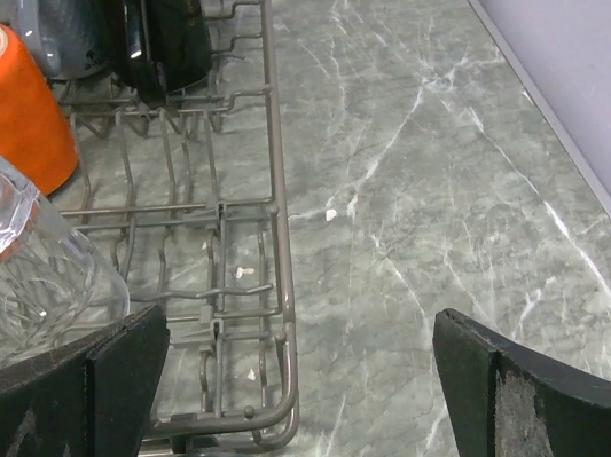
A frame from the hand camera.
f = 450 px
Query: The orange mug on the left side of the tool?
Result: yes
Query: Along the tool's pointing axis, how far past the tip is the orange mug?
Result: roughly 14.5 cm
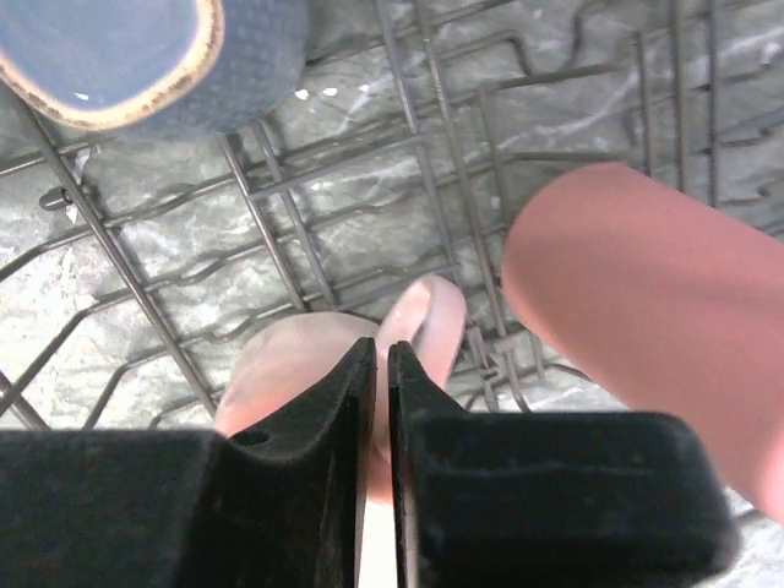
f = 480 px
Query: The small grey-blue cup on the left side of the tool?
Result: yes
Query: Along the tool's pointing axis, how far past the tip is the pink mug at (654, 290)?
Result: roughly 1.0 cm
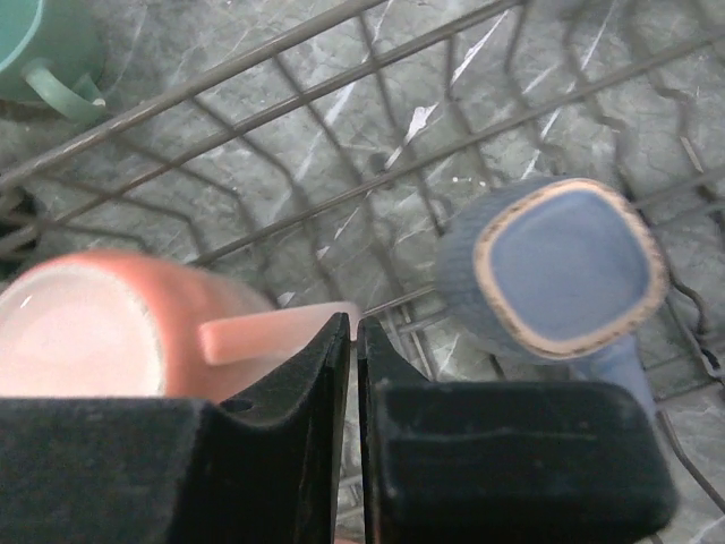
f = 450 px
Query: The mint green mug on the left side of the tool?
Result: yes
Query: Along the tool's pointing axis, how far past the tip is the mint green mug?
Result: roughly 12.0 cm
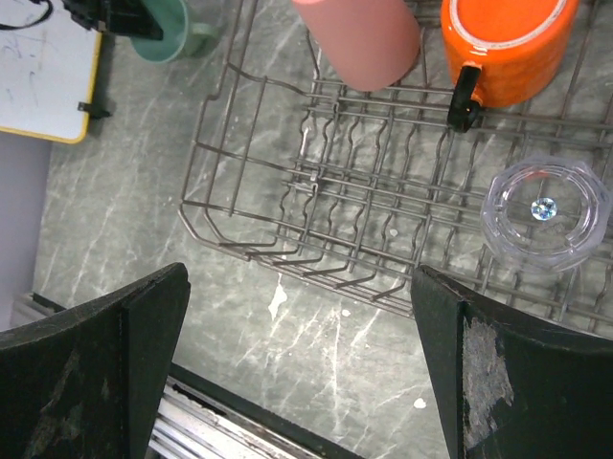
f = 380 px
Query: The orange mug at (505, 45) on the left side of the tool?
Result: no
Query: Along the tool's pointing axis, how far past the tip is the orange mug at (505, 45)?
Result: roughly 16.2 cm
